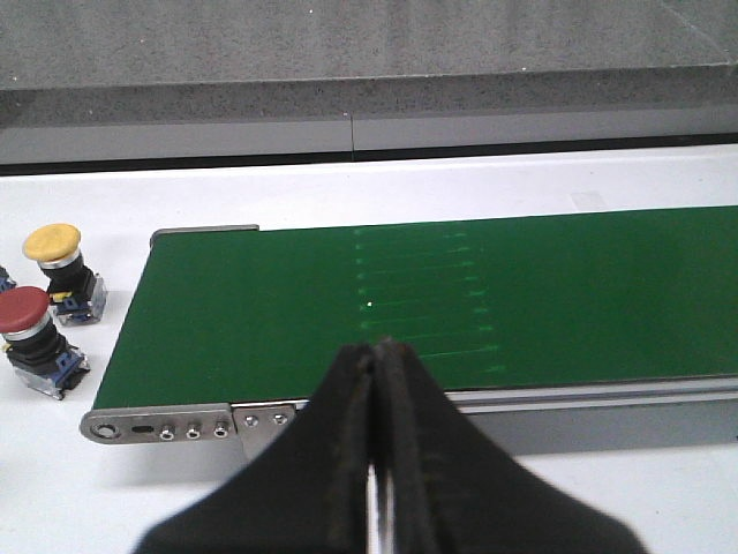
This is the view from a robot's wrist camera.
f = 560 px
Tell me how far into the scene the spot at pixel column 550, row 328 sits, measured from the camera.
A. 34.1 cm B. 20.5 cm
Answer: A
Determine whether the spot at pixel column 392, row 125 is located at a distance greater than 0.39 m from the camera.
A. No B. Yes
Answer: B
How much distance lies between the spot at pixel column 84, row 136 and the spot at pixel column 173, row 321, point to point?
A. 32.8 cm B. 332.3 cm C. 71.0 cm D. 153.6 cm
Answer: A
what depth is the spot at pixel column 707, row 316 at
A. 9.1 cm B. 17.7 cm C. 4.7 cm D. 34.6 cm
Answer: D
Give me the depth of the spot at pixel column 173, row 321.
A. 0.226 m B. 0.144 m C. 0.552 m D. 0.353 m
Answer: D
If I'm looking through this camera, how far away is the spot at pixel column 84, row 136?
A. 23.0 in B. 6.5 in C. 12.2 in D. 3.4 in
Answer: A
